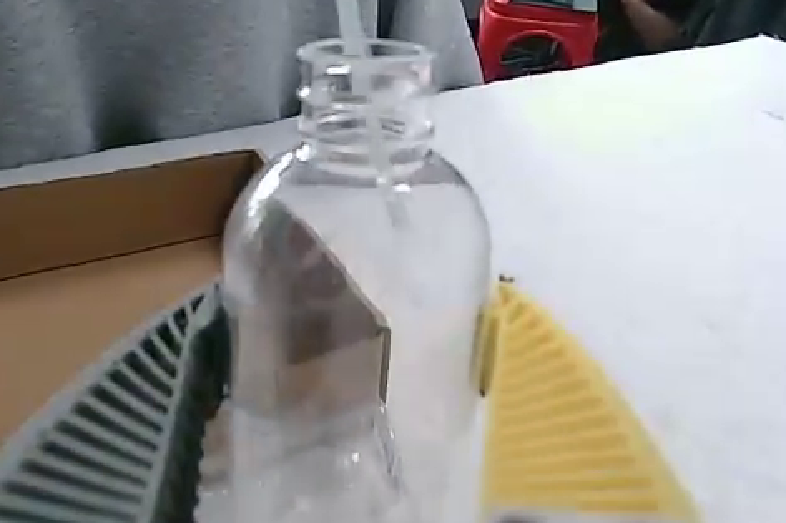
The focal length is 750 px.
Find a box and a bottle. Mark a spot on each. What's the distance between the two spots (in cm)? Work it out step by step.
Box: at (58, 264), depth ≈ 40.7 cm
Bottle: at (363, 215), depth ≈ 10.6 cm
Gap in the image plane ≈ 15.4 cm
Depth gap = 40.7 - 10.6 = 30.1 cm
Total distance = sqrt(gap in the image plane^2 + depth gap^2) = sqrt(15.4^2 + 30.1^2) = 33.8 cm
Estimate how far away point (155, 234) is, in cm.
42.1
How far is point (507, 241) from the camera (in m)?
0.419
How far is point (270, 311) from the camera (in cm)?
11.2
